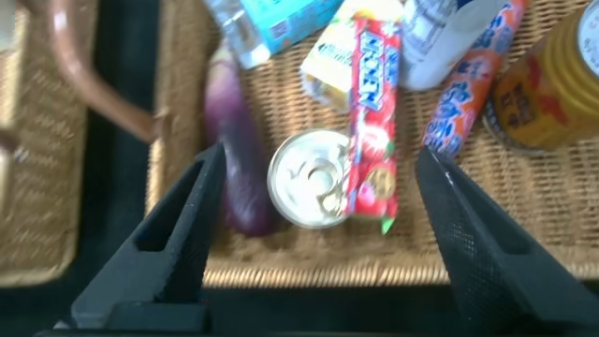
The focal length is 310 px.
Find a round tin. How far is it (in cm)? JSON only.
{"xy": [314, 178], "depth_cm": 20.6}
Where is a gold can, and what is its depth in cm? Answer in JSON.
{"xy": [552, 84], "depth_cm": 16.5}
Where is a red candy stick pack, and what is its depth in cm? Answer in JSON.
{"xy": [372, 122], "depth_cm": 18.0}
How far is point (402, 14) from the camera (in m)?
0.194
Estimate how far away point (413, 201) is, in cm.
23.1
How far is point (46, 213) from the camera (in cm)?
23.4
